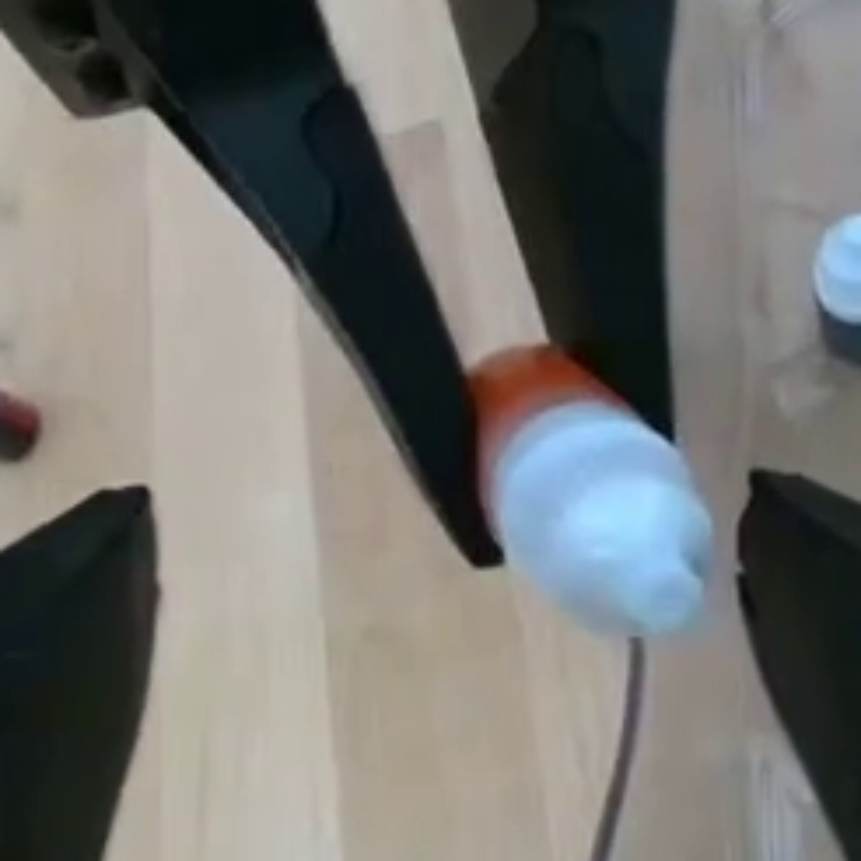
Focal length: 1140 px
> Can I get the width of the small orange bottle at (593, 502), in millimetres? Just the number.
19
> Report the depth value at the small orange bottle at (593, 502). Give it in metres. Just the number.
0.100
